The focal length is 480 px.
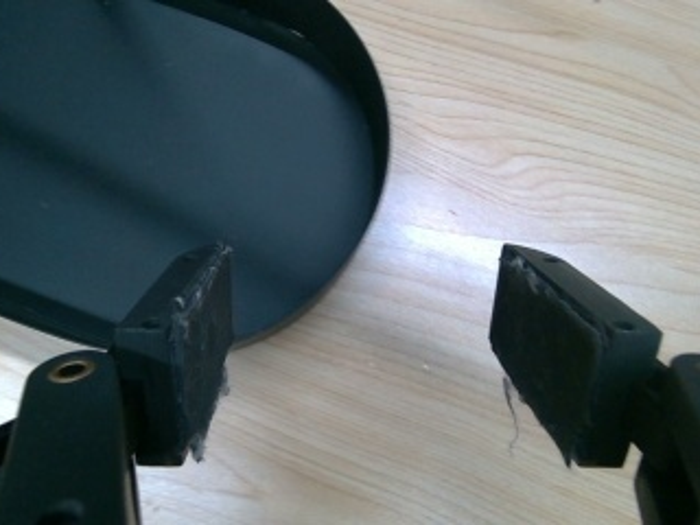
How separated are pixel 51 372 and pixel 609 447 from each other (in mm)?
83

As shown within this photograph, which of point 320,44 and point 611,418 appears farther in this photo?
point 320,44

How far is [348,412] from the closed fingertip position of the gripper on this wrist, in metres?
0.076

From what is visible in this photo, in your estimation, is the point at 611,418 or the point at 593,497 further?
the point at 593,497

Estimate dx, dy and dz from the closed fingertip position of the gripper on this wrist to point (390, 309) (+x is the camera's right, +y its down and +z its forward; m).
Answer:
(0.012, 0.012, 0.070)

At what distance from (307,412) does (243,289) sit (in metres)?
0.051

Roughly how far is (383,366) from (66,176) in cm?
14.4

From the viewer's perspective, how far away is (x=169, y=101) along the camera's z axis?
19.3 centimetres

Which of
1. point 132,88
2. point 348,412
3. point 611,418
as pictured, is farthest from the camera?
point 132,88

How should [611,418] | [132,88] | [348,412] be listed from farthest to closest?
[132,88]
[348,412]
[611,418]

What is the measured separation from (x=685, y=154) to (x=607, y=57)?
5.5 cm

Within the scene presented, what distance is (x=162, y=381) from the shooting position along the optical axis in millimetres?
69

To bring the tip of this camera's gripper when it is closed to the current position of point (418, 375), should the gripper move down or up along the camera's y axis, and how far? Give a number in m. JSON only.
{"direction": "down", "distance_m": 0.035}

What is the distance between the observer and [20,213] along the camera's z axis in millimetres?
176

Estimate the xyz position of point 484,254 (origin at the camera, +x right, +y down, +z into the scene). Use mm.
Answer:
(53, -3, 193)

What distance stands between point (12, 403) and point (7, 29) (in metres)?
0.156

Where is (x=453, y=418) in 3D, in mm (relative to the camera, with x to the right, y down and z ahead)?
(38, 57, 175)

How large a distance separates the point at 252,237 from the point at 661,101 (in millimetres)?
192

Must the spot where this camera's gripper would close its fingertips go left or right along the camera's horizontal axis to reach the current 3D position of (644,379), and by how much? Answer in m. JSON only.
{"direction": "right", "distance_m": 0.040}

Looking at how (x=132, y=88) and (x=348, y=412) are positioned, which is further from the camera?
(x=132, y=88)

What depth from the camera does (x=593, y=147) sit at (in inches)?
8.28

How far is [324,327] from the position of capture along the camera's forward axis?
0.179 metres

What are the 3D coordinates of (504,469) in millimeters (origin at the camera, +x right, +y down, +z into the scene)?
(55, 74, 173)

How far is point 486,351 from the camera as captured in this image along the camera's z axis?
0.183 metres

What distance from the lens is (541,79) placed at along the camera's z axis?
8.53 inches

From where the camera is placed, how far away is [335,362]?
0.578 feet

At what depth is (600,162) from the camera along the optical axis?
0.209m
